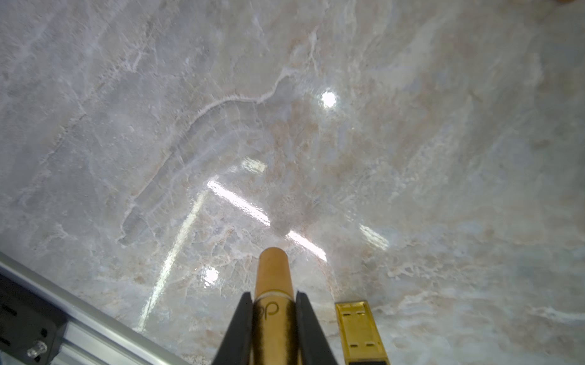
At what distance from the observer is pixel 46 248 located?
0.159 m

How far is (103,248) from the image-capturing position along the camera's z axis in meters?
0.155

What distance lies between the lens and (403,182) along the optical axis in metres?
0.132

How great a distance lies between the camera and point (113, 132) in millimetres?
132

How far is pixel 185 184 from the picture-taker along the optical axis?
13.9 cm

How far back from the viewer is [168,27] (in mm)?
116

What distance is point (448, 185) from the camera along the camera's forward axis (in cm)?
13.2

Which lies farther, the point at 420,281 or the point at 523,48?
the point at 420,281

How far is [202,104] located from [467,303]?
0.690 ft

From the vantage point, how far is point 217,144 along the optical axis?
0.131 m

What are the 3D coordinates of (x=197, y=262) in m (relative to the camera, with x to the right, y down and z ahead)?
(-0.072, 0.056, 0.154)

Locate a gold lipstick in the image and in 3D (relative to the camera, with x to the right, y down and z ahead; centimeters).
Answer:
(273, 269), at (-1.0, 3.8, 9.9)

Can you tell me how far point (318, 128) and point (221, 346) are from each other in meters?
0.106

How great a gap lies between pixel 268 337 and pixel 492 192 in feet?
0.472

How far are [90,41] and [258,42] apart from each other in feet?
0.338

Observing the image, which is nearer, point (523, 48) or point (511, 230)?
point (523, 48)

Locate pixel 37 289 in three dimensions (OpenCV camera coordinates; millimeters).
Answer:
(-224, 88, 169)
